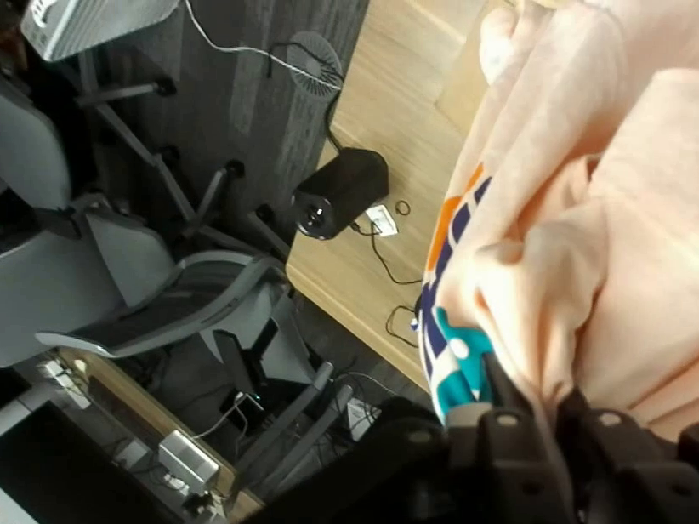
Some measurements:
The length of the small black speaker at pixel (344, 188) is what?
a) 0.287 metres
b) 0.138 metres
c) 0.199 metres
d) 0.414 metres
c) 0.199 metres

